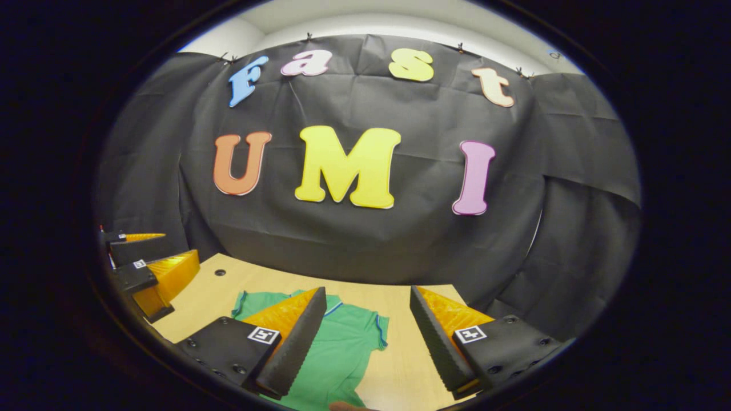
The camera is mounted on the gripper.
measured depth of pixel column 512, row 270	61.9 cm
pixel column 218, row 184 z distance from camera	62.2 cm
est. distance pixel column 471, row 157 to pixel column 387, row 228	43.0 cm
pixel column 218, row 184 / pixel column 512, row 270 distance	144.1 cm
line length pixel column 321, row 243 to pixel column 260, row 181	37.1 cm
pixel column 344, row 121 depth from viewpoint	60.9 cm
